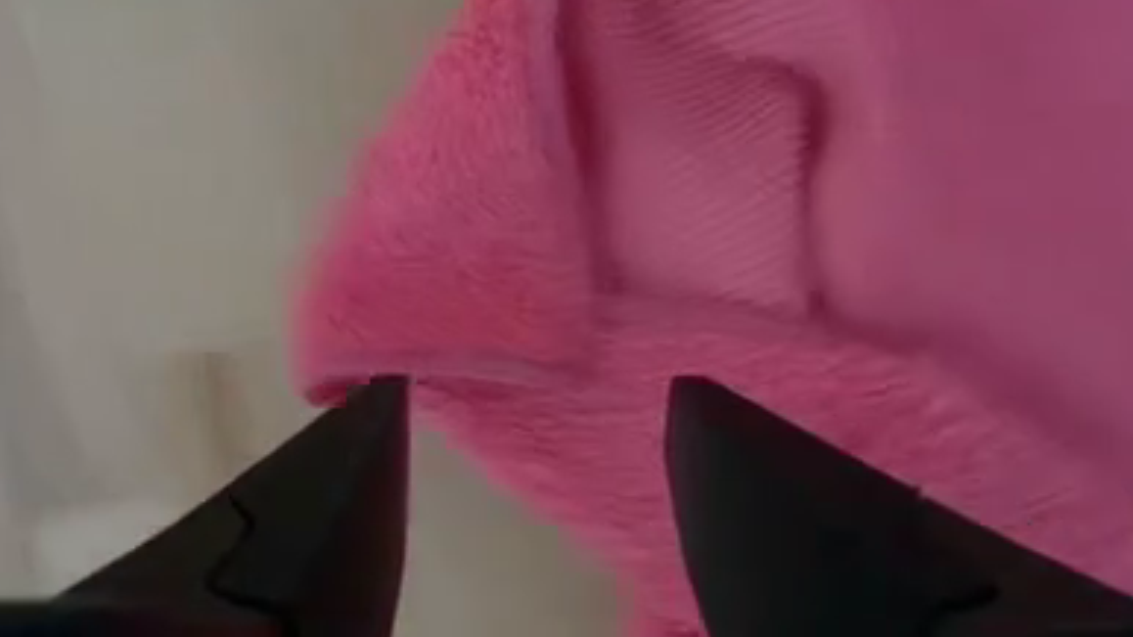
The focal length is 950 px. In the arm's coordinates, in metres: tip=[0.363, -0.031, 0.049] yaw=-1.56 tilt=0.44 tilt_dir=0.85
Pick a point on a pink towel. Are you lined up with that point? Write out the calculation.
Pink towel: at (896, 124)
Spot straight below the gripper: (633, 365)
Offset right in the picture ≈ 0.039 m
Offset up in the picture ≈ 0.038 m
Picture right, in the arm's axes = (cos(yaw), sin(yaw)) = (cos(-1.56), sin(-1.56)) = (0.011, -1.000)
Picture up, in the arm's axes = (-sin(yaw), cos(yaw)) = (1.000, 0.011)
Move = offset right × picture right + offset up × picture up = 0.039 × (0.011, -1.000) + 0.038 × (1.000, 0.011) = (0.038, -0.039) m
Goal = tip + move = (0.363, -0.031) + (0.038, -0.039) = (0.401, -0.070) m
Distance to move = √(0.038² + (-0.039)²) = 0.054 m
Lined up (within 0.02 m)? 0.054 ≥ 0.02, so no
